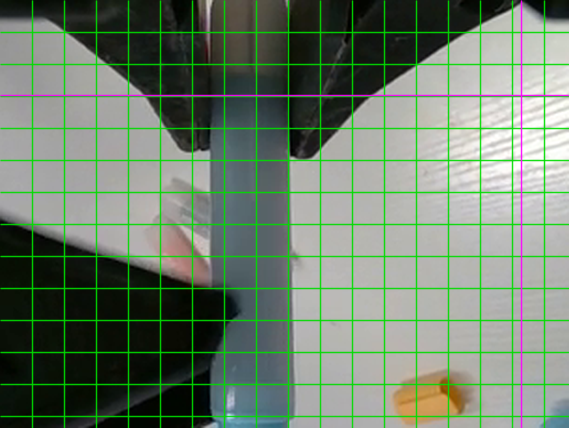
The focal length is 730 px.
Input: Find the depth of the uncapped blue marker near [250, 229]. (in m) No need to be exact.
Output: 0.12 meters.
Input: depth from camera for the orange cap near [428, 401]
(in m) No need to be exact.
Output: 0.43 meters.
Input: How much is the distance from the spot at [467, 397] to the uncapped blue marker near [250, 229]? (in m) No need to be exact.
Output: 0.34 meters.
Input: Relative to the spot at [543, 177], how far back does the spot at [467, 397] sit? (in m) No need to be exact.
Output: 0.09 meters.
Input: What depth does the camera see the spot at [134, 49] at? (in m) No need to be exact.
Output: 0.09 meters.
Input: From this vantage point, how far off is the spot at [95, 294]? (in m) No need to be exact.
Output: 0.12 meters.
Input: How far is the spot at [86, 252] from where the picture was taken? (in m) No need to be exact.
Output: 0.12 meters.
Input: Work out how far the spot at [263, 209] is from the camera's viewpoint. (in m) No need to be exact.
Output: 0.12 meters.
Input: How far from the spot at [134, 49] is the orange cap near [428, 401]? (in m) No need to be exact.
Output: 0.37 meters.
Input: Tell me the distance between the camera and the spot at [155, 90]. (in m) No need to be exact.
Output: 0.10 meters.
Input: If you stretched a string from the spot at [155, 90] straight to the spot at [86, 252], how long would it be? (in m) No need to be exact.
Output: 0.03 meters.
